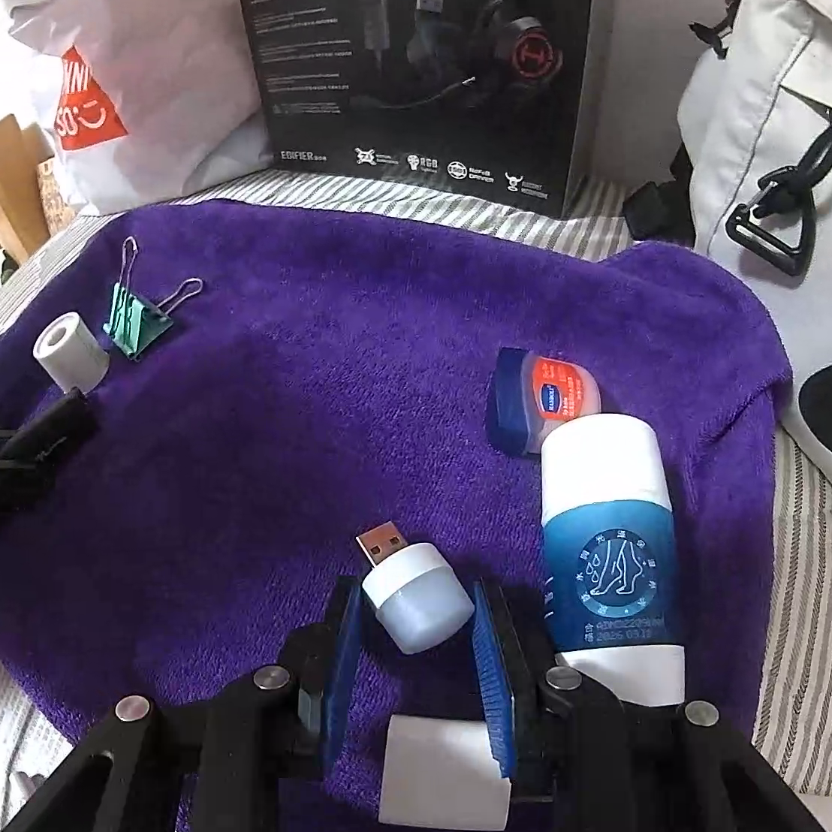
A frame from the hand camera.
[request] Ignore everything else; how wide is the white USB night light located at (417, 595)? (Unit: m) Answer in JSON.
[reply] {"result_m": 0.021}
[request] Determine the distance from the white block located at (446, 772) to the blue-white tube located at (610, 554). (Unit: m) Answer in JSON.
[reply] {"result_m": 0.060}
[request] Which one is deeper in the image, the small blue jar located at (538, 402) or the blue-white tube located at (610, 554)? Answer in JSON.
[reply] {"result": "small blue jar"}
